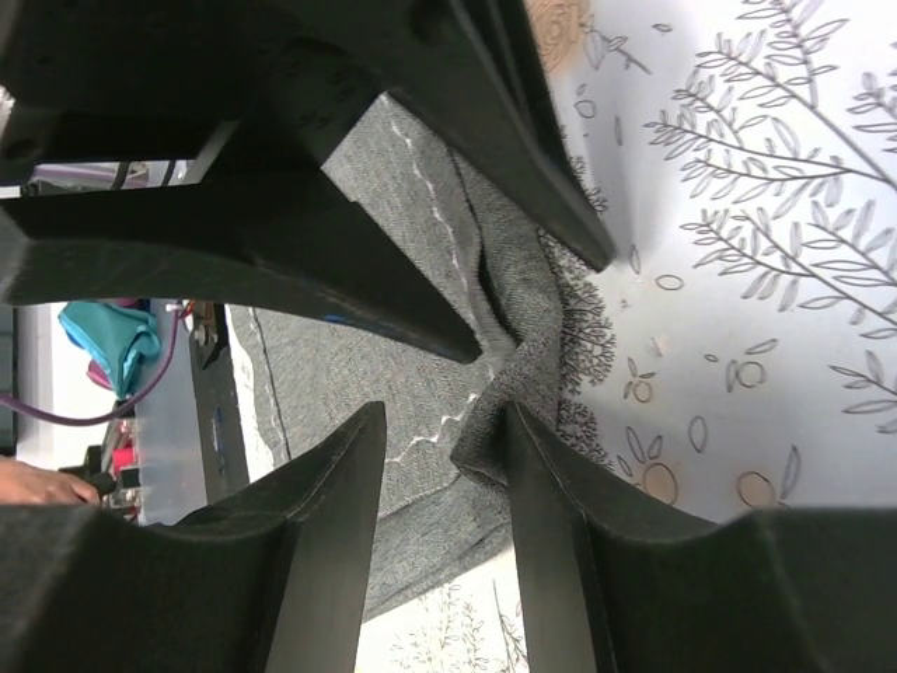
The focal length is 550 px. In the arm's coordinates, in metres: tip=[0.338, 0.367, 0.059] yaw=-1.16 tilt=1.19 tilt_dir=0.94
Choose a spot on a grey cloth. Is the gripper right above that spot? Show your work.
Grey cloth: pixel (443, 505)
Going straight down, the gripper lands at: (546, 407)
Offset right in the image ≈ -0.038 m
Offset up in the image ≈ -0.036 m
Image right, in the arm's axes = (cos(yaw), sin(yaw)) = (cos(-1.16), sin(-1.16)) = (0.399, -0.917)
Image up, in the arm's axes = (-sin(yaw), cos(yaw)) = (0.917, 0.399)
Move = offset right * image right + offset up * image up = -0.038 * (0.399, -0.917) + (-0.036) * (0.917, 0.399) = (-0.048, 0.020) m
Target = tip + move = (0.338, 0.367) + (-0.048, 0.020) = (0.290, 0.387) m
Length of the move = sqrt((-0.048)^2 + 0.020^2) = 0.052 m
Lined up (within 0.02 m)? 0.052 >= 0.02, so no
